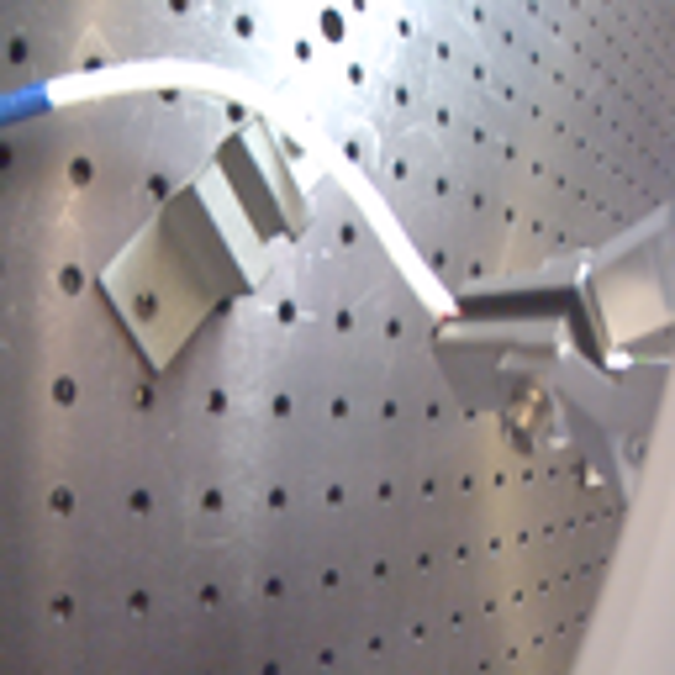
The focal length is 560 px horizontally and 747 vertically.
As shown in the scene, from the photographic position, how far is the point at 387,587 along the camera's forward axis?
0.222 meters

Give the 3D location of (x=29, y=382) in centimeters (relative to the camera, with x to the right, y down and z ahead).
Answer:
(-9.0, 0.9, 14.2)

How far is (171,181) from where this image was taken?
0.168m

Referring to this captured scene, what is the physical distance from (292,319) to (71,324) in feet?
0.261

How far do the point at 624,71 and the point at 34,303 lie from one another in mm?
398

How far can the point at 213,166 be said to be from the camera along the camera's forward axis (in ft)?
0.480

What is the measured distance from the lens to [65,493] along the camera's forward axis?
0.164m

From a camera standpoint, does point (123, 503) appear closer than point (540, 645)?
Yes

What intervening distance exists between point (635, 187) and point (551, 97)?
0.392ft

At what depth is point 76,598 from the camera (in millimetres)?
149

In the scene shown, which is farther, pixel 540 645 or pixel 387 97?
pixel 540 645

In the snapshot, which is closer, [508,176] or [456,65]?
[456,65]

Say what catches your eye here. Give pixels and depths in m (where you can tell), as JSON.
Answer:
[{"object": "metal fixture", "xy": [218, 239], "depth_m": 0.151}, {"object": "cable", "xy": [361, 192]}]

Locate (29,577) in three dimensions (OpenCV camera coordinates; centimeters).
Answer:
(-9.2, 5.2, 14.1)

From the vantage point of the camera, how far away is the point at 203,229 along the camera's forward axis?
0.154 m

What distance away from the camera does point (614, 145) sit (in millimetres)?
344

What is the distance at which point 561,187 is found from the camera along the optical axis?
303mm

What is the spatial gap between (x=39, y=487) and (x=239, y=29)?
138mm
